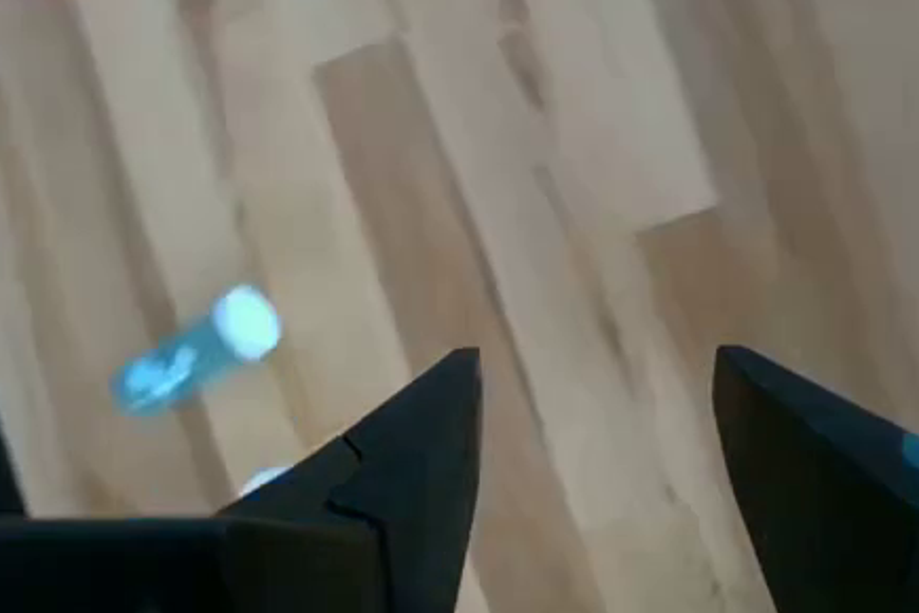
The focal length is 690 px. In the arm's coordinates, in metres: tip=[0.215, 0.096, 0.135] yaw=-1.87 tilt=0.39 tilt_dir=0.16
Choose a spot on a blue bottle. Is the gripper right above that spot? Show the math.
Blue bottle: at (191, 360)
Where the gripper would land: (644, 302)
Offset right in the image ≈ -0.178 m
Offset up in the image ≈ -0.024 m
Image right, in the arm's axes = (cos(yaw), sin(yaw)) = (cos(-1.87), sin(-1.87)) = (-0.295, -0.956)
Image up, in the arm's axes = (-sin(yaw), cos(yaw)) = (0.956, -0.295)
Move = offset right · image right + offset up · image up = -0.178 · (-0.295, -0.956) + (-0.024) · (0.956, -0.295) = (0.030, 0.177) m
Target = tip + move = (0.215, 0.096) + (0.030, 0.177) = (0.245, 0.273) m
Length of the move = √(0.030² + 0.177²) = 0.180 m
Lined up (within 0.02 m)? 0.180 ≥ 0.02, so no
